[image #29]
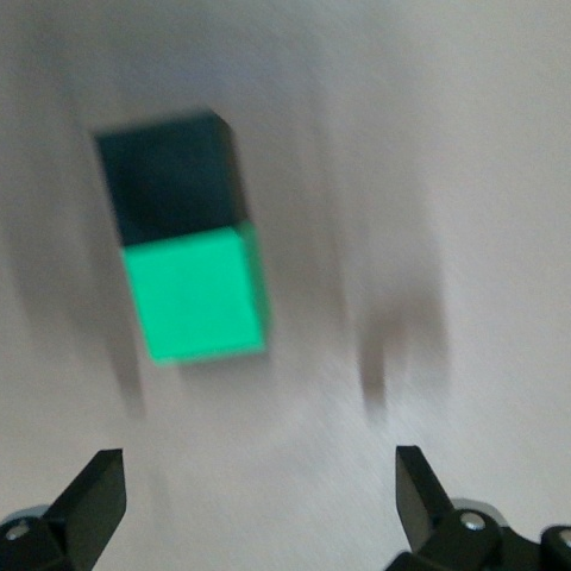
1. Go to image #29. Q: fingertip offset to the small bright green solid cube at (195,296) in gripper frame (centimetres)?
Left by 1.7 cm; up by 6.0 cm; back by 2.3 cm
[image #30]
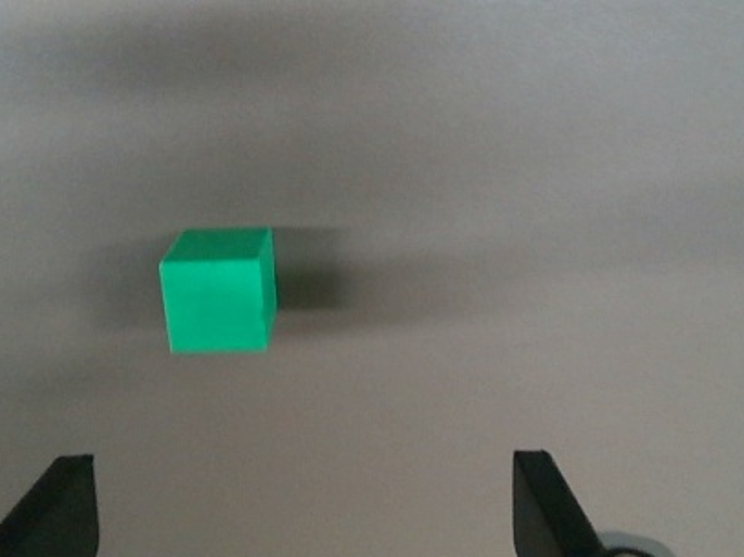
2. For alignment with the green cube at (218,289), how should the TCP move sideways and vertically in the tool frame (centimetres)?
Left by 3.4 cm; up by 2.2 cm
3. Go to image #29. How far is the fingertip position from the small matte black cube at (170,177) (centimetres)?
10.0 cm
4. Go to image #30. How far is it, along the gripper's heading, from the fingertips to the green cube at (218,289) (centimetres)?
8.4 cm
